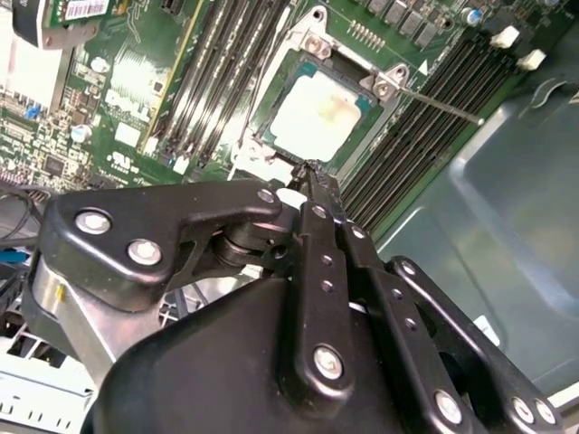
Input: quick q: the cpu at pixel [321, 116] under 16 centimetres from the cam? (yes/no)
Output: No.
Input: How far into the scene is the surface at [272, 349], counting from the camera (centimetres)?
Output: About 7.2 centimetres from the camera.
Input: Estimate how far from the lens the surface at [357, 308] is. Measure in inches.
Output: 3.9 inches from the camera.
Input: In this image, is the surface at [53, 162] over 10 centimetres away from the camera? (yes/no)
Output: Yes.
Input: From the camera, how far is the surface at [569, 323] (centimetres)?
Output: About 13.2 centimetres from the camera.
